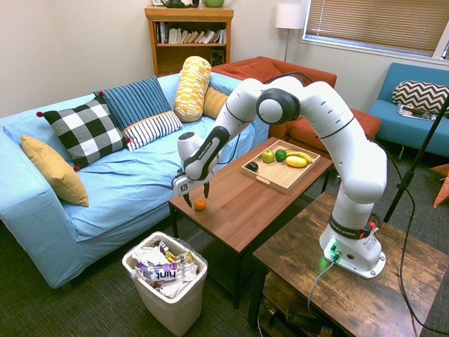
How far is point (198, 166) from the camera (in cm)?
98.9
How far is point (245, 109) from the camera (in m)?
0.87
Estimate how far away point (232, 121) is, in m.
0.90
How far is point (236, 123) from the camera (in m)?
0.91
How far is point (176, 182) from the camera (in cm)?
114.2
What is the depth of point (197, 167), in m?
0.99
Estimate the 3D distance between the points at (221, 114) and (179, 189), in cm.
39.8
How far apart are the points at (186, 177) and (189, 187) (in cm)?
5.0
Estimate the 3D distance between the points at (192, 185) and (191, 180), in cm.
2.9
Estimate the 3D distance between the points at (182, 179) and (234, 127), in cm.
36.5
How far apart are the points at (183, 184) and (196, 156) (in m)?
0.23
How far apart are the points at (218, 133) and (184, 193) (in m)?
0.38
